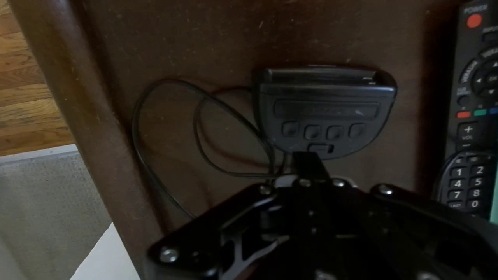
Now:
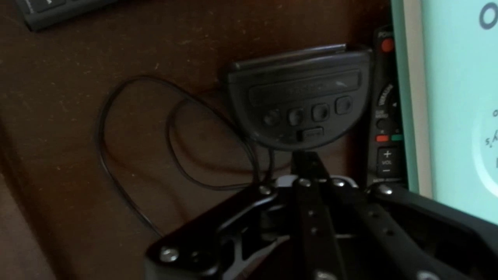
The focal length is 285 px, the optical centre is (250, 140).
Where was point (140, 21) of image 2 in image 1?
out of view
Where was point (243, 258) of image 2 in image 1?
on the gripper
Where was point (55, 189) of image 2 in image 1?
[156, 136]
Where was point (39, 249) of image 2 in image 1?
[143, 186]
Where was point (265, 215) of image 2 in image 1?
on the gripper
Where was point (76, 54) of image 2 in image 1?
[186, 10]
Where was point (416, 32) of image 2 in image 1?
out of view
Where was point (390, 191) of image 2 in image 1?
on the gripper
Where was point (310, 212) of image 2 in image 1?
on the gripper
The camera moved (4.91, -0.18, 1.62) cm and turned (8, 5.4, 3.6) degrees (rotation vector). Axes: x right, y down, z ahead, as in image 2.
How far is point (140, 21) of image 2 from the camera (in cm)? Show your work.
Same point in image 1: out of view, so can't triangulate
Depth ≈ 19.3 cm
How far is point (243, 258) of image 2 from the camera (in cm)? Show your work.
Same point in image 1: it moves with the camera, so can't triangulate
Depth ≈ 11.2 cm
